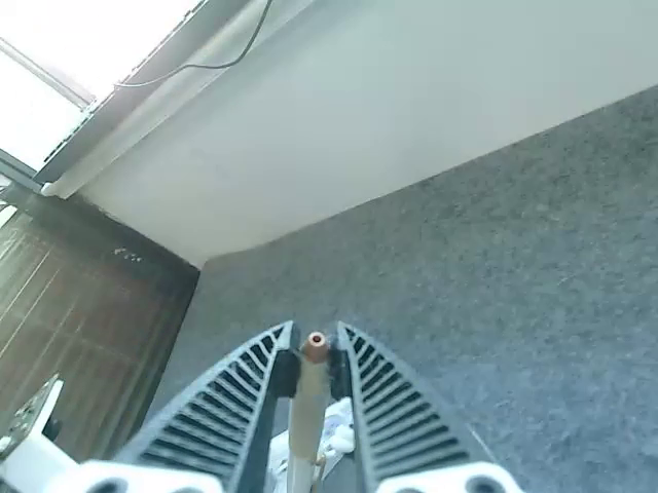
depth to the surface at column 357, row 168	55.5 cm
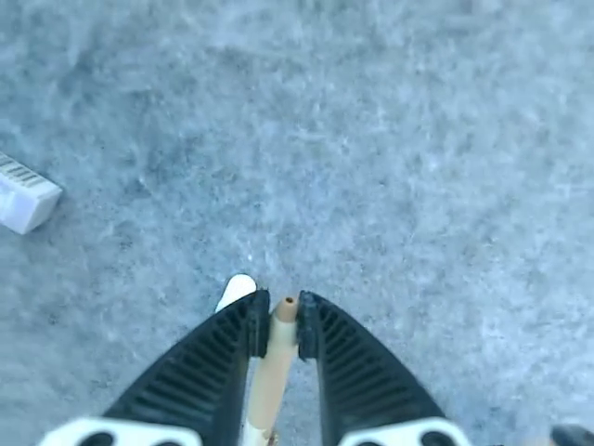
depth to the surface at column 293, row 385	18.7 cm
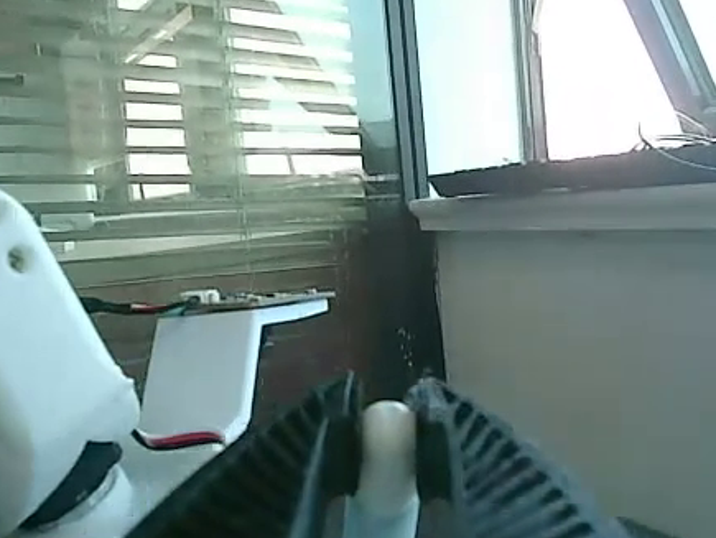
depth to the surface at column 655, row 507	55.6 cm
